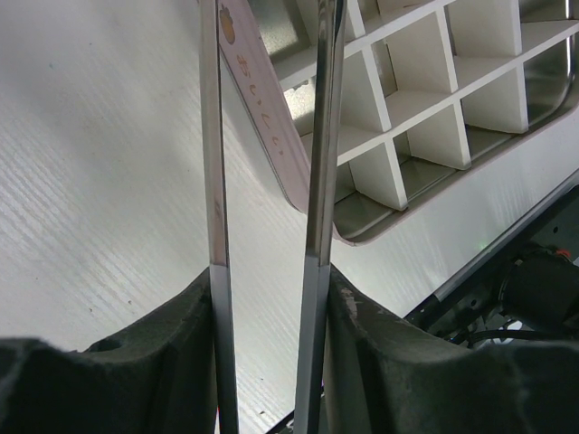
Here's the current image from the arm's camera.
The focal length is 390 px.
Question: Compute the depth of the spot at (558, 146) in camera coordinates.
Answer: around 13.0 inches

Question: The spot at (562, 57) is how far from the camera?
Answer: around 9.0 inches

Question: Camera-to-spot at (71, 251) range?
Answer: around 7.8 inches

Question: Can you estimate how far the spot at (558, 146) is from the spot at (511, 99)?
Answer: around 5.6 inches

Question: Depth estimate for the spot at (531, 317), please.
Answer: around 12.4 inches

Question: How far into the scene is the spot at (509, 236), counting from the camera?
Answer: around 13.4 inches

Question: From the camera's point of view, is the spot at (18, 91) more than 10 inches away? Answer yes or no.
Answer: no

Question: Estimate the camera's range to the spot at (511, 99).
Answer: around 8.9 inches

